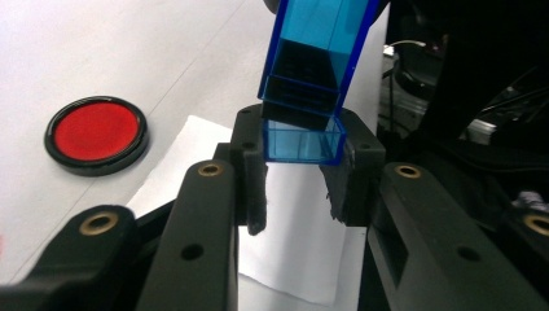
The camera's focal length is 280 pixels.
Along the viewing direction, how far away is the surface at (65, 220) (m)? 0.182 m.
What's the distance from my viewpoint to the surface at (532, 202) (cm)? 24.7 cm.
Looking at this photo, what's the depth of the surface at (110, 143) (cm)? 20.5 cm.
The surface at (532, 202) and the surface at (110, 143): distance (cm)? 35.5 cm.
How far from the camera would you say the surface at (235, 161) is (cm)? 8.6 cm.
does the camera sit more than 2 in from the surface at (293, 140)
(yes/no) Yes.
